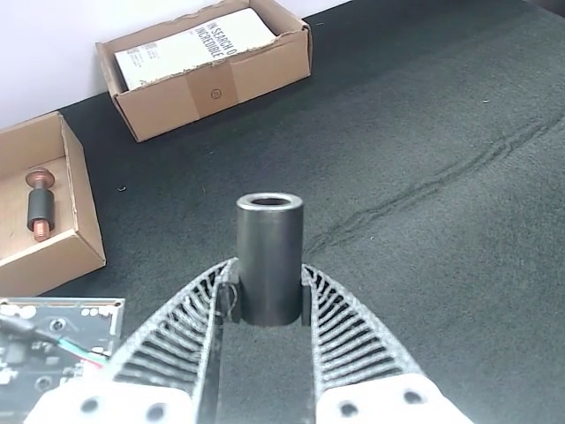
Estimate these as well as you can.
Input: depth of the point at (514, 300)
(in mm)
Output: 231
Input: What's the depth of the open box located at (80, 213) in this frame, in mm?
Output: 294
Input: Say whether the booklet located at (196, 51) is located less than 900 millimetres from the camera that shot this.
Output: yes
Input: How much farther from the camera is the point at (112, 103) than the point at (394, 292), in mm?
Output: 193
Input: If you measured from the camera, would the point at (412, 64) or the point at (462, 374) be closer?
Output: point at (462, 374)
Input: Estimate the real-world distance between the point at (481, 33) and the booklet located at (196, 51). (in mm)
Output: 286
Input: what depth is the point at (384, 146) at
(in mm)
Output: 327
